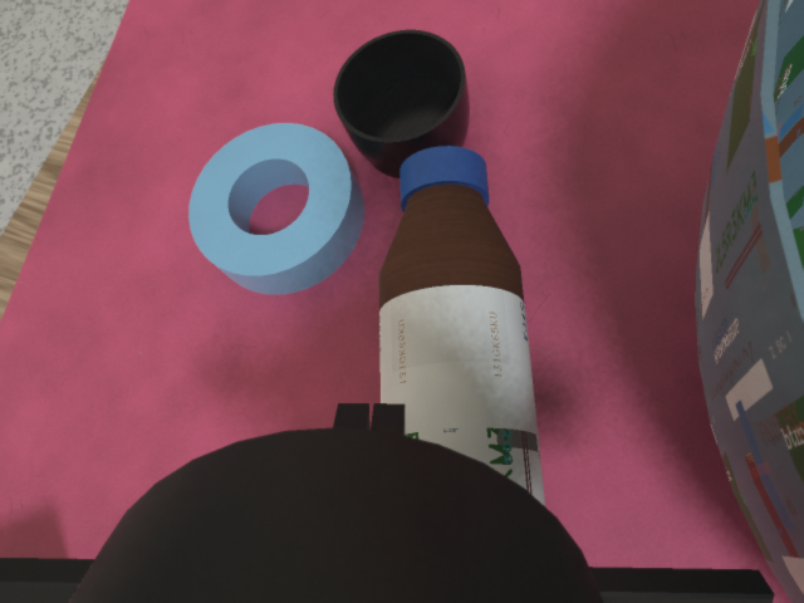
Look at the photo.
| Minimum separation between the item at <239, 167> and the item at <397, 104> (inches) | 0.2 inches |
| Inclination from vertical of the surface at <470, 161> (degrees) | 45 deg |
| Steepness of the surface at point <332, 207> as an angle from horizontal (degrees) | 0 deg |
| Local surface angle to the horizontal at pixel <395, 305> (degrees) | 40 deg |
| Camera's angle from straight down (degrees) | 24 deg |
